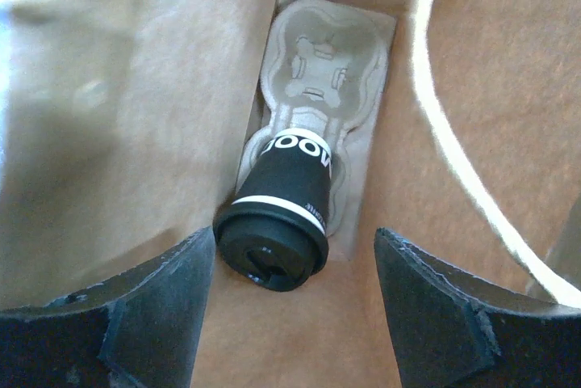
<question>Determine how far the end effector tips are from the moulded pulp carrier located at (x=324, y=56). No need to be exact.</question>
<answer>approximately 216 mm</answer>
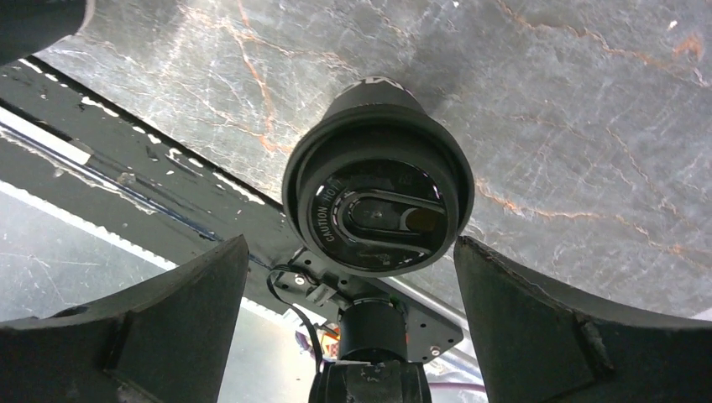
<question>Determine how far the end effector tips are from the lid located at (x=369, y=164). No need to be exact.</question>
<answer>approximately 33 mm</answer>
